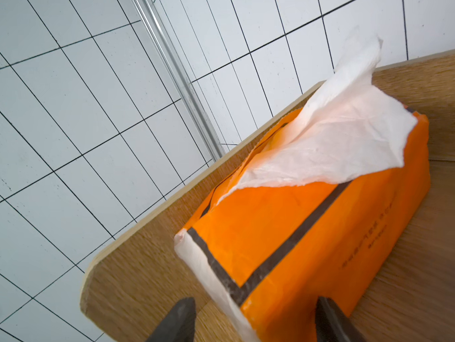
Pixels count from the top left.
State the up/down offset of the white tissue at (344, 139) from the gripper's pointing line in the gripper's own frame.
5.6 centimetres up
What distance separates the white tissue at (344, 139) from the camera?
~11.2 centimetres
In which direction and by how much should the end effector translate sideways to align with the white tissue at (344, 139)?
4.3 centimetres to the right
